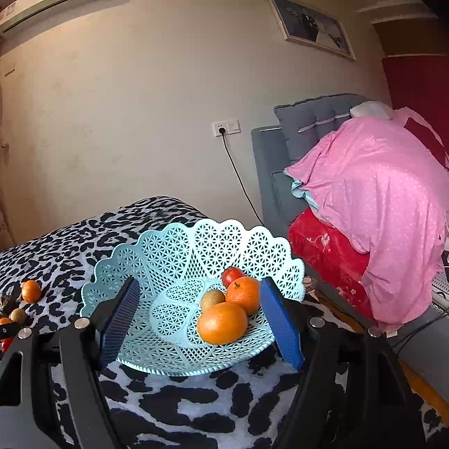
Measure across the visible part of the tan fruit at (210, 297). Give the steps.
True size ≈ 2.6 cm
Opposite edges: (199, 304), (222, 292)
Size in pixels = √((222 − 199)² + (304 − 292)²) = 26 px
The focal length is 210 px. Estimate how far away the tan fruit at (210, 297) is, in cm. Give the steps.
Depth = focal length × true size ÷ size in pixels = 210 × 2.6 ÷ 26 = 21.0 cm
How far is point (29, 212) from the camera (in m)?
1.024
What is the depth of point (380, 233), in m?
0.567
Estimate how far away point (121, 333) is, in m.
0.084
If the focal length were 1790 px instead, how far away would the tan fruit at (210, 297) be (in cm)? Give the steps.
Depth = focal length × true size ÷ size in pixels = 1790 × 2.6 ÷ 26 = 179.0 cm
